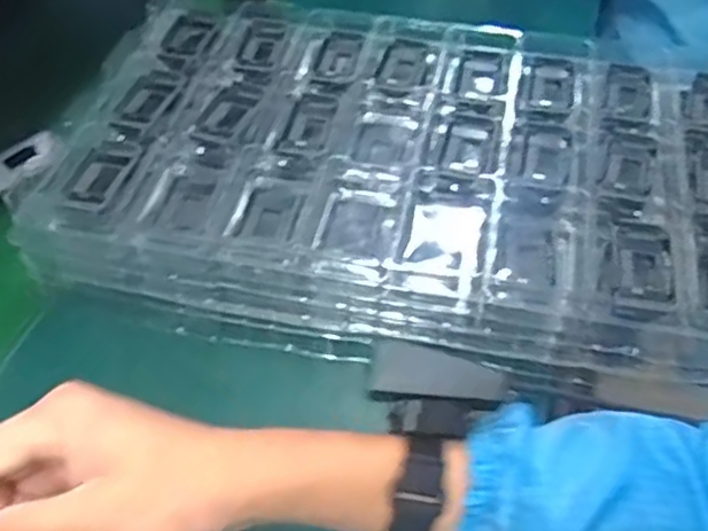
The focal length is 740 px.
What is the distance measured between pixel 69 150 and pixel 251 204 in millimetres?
136

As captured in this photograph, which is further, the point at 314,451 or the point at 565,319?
the point at 565,319

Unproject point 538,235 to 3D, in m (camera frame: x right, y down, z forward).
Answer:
(0.127, -0.020, 0.513)

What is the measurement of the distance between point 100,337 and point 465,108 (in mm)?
317

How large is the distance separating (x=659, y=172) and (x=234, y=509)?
15.05 inches

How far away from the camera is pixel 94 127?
1.792 ft

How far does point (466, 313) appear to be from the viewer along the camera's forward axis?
0.464 m

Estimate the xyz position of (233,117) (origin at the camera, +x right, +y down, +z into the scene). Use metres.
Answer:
(-0.093, -0.113, 0.582)

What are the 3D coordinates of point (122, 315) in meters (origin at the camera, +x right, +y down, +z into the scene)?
(-0.163, 0.036, 0.515)

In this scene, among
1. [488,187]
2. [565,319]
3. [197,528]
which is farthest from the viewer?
[488,187]

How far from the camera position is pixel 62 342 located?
520 mm

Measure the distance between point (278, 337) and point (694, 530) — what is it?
278mm

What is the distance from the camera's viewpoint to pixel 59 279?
51.2 centimetres

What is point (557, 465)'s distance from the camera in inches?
13.46

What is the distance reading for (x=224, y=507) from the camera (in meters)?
0.327

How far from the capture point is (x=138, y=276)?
1.621 feet

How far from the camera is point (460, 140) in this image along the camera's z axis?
56.4 cm

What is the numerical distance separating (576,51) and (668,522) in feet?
1.338

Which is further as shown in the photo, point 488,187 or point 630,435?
point 488,187

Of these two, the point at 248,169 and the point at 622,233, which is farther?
the point at 248,169

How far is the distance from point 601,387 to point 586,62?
281mm

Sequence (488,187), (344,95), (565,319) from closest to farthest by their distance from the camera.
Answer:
(565,319) < (488,187) < (344,95)

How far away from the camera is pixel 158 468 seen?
12.85 inches
